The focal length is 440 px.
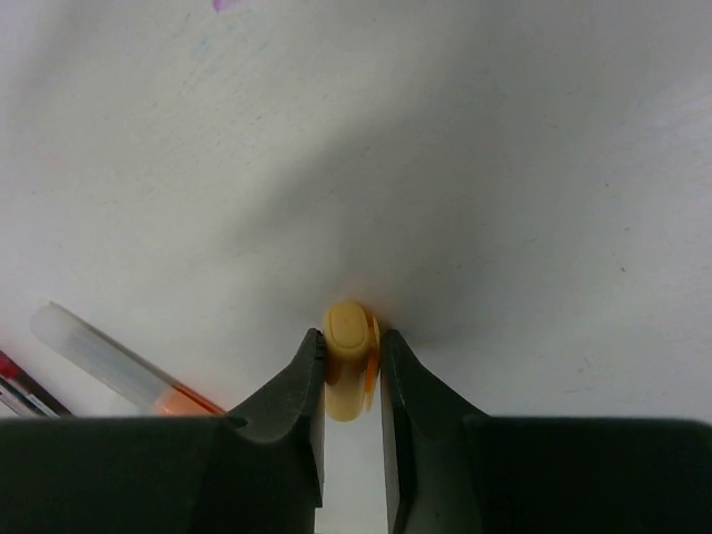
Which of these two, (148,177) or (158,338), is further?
(158,338)

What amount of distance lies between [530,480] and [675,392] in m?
0.121

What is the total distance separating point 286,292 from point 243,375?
0.217 ft

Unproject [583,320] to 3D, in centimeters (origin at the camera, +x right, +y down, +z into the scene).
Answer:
(6.0, 1.4, 11.8)

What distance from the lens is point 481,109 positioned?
0.093 meters

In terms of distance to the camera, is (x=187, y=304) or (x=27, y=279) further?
(x=27, y=279)

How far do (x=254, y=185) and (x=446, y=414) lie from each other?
0.084 metres

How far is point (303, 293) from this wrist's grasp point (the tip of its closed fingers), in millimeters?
24

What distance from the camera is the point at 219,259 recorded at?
153 mm

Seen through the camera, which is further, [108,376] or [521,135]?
[108,376]

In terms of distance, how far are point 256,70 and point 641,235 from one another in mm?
98

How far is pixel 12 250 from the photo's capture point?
7.79 inches

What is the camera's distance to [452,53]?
0.291ft

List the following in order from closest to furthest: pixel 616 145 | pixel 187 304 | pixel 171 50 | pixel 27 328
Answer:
pixel 616 145 < pixel 171 50 < pixel 187 304 < pixel 27 328

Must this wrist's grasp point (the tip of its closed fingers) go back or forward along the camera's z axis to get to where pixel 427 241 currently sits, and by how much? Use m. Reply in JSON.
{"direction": "back", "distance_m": 0.029}

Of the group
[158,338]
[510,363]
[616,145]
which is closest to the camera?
[616,145]

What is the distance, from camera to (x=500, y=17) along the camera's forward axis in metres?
0.082

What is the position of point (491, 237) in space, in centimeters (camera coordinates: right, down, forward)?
(3.3, -0.8, 11.2)

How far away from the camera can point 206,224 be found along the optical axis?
0.144 m

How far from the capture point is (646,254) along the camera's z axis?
10.1 cm

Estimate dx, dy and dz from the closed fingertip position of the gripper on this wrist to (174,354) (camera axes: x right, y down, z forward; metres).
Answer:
(-0.087, 0.017, 0.057)

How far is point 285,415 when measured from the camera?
0.077 m

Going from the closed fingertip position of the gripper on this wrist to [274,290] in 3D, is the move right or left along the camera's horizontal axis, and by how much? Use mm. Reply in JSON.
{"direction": "left", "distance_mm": 28}

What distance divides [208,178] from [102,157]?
40mm

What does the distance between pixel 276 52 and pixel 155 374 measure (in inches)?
7.28

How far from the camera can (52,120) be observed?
0.138 meters

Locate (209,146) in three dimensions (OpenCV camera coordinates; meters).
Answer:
(-0.043, -0.035, 0.124)
